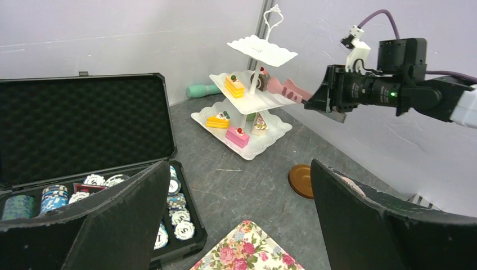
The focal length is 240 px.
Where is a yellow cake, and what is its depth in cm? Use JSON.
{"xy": [234, 85], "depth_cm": 66.3}
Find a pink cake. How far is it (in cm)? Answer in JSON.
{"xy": [235, 135], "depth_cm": 71.1}
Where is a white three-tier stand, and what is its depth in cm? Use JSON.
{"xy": [257, 100], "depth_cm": 68.0}
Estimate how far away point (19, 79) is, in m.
0.471
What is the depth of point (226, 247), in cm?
49.6
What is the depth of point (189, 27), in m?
0.712
